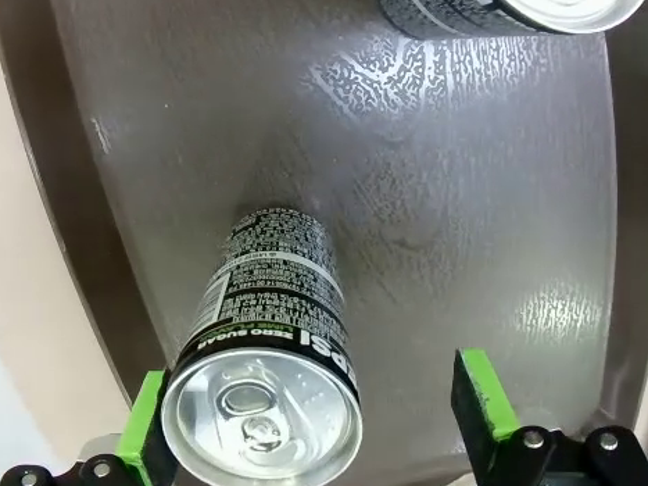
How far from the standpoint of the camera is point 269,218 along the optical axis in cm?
20.3

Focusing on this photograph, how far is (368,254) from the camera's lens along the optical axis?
236 millimetres

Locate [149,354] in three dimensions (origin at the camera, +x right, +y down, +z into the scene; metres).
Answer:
(-0.089, 0.058, 0.241)

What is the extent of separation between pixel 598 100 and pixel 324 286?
0.548ft

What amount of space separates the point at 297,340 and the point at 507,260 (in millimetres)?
157

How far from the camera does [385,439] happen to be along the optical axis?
28.3 cm

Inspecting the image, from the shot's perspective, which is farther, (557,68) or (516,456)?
(557,68)

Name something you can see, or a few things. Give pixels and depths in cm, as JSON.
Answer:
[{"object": "slim black soda can", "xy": [265, 325], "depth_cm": 12.4}]

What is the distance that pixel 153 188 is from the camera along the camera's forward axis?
0.216 metres

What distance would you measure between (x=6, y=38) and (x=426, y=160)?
19.0cm

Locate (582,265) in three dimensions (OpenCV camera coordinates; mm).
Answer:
(140, 12, 247)

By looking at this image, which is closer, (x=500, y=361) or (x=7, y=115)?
(x=7, y=115)

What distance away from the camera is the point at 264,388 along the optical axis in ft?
0.391

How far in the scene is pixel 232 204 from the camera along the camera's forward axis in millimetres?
222

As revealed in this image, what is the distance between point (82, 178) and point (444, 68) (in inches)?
6.58

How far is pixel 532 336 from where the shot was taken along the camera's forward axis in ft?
0.860

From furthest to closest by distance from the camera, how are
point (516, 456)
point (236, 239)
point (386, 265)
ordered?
point (386, 265) → point (236, 239) → point (516, 456)

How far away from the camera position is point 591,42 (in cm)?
20.2
